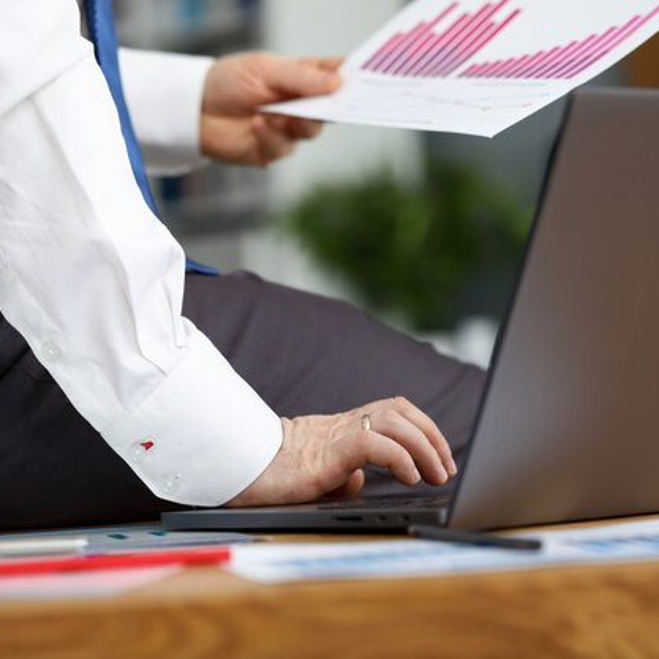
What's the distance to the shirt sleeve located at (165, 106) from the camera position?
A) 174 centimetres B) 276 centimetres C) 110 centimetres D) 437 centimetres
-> A) 174 centimetres
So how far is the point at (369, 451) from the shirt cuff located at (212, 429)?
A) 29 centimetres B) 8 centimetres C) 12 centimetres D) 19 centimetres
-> B) 8 centimetres
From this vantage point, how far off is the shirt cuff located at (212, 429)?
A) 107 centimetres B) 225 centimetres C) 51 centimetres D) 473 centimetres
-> A) 107 centimetres
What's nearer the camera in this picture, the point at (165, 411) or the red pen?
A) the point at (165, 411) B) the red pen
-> B) the red pen
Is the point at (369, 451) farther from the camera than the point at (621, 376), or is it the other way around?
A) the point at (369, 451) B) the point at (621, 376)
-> A) the point at (369, 451)
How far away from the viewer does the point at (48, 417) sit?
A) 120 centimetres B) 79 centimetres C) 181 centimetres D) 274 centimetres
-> A) 120 centimetres
